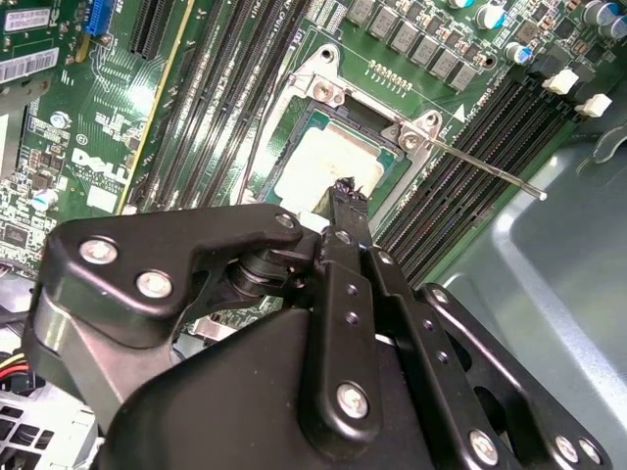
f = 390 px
front-most of the surface at (297, 282), the surface at (112, 79): The surface at (297, 282)
the surface at (297, 282) distance from the surface at (474, 258): 0.13 meters
real distance the surface at (74, 237) to the surface at (112, 79): 0.13 meters
the surface at (434, 45) distance from lens: 0.16 meters
